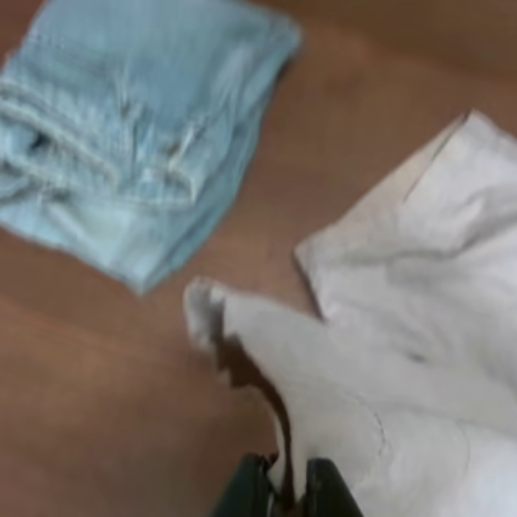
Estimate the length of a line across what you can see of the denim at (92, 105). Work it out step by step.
True size ≈ 21.3 cm
Edge pixels: (4, 68), (245, 169)
Size in pixels = √((245 - 4)² + (169 - 68)²) = 261 px
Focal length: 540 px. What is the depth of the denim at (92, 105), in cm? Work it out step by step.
Depth = focal length × true size / size in pixels = 540 × 21.3 / 261 = 44.1 cm
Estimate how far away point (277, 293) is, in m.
0.477
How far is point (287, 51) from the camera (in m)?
0.496
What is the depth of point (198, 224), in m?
0.477
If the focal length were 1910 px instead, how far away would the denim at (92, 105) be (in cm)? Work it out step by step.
Depth = focal length × true size / size in pixels = 1910 × 21.3 / 261 = 155.9 cm
